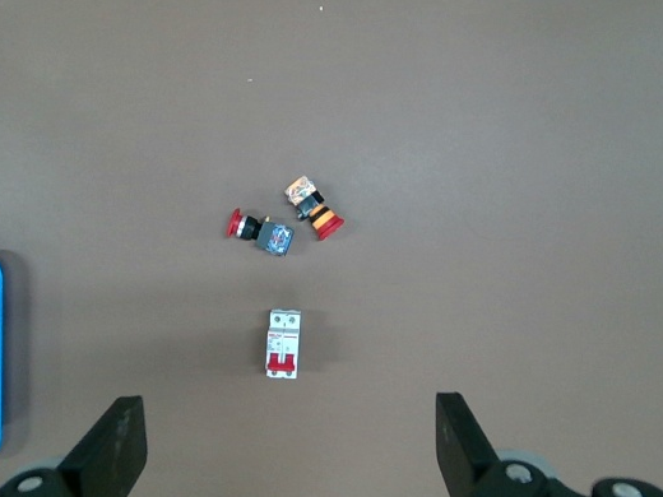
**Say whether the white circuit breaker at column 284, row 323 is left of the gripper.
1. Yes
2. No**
1.

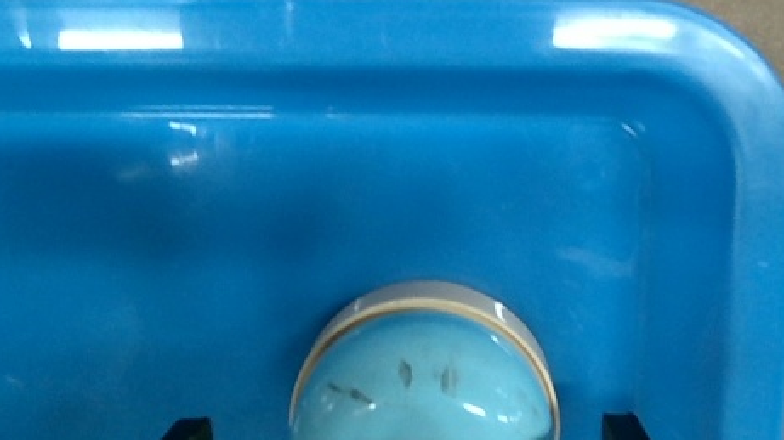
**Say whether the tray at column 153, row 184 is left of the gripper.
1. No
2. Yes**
2.

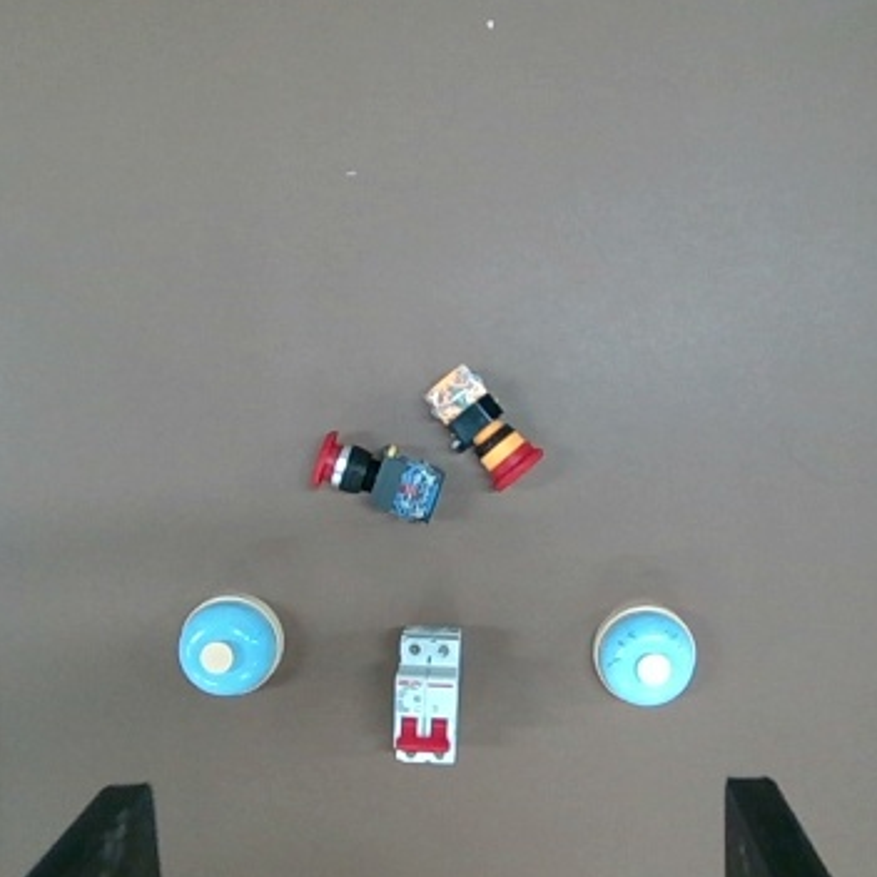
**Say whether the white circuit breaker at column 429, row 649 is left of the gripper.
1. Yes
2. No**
1.

